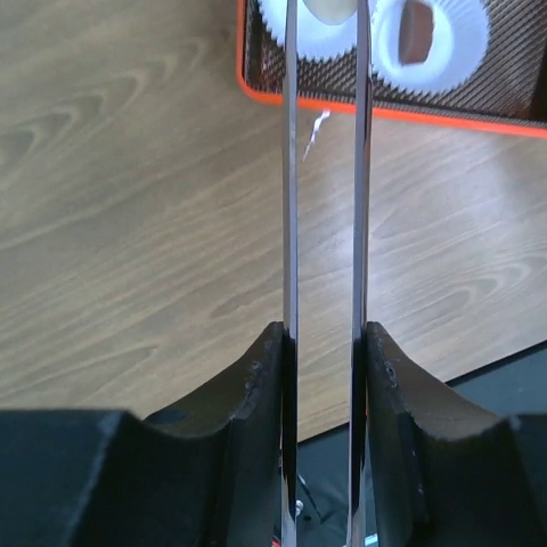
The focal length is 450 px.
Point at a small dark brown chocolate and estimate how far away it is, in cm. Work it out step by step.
Location: (416, 19)
Edge pixels: (400, 31), (432, 34)
Size in pixels = √((432 − 400)² + (34 − 31)²) = 32 px
True size ≈ 2.0 cm
Distance = focal length × true size ÷ size in pixels = 450 × 2.0 ÷ 32 = 28.1 cm
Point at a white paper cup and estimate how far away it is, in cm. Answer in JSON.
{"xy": [459, 45], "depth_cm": 26.4}
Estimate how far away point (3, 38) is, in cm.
27.0
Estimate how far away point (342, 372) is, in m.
0.362
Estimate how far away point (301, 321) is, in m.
0.344
